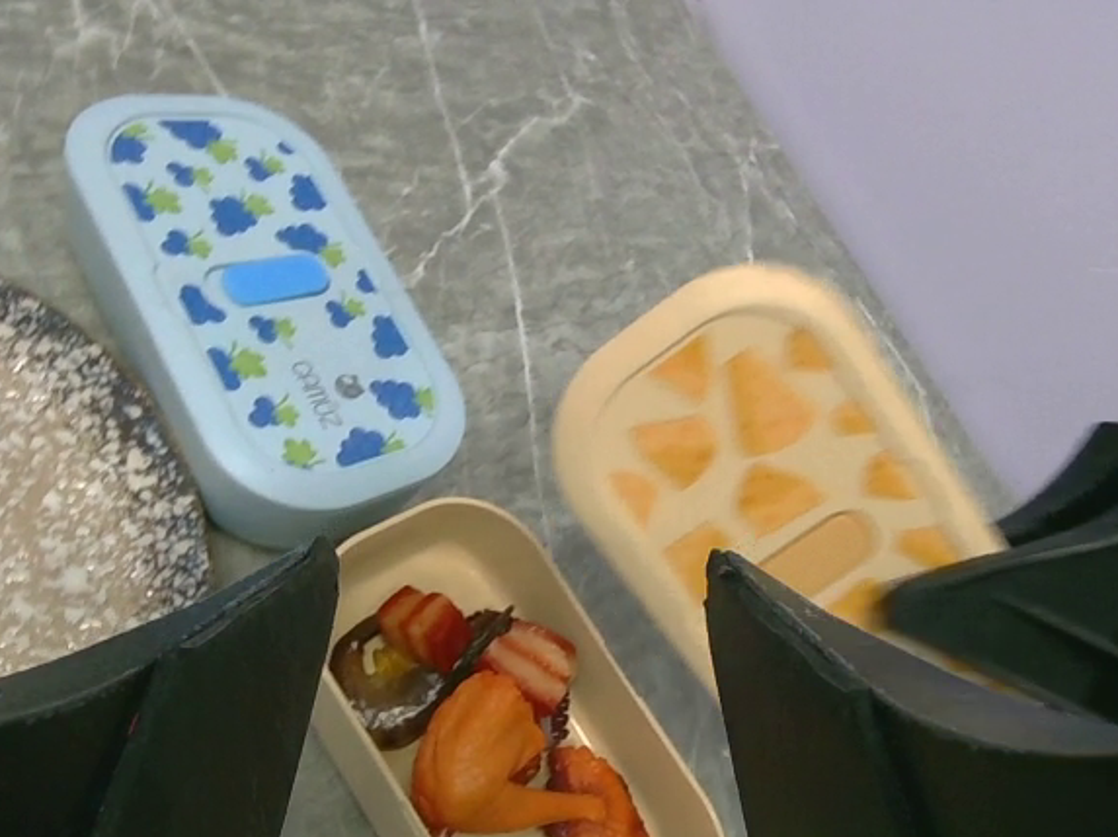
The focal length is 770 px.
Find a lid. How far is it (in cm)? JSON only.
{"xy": [744, 424], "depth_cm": 22.4}
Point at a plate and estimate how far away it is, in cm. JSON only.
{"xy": [65, 508], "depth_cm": 25.5}
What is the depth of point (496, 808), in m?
0.247
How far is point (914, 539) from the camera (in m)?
0.236
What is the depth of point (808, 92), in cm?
74.4
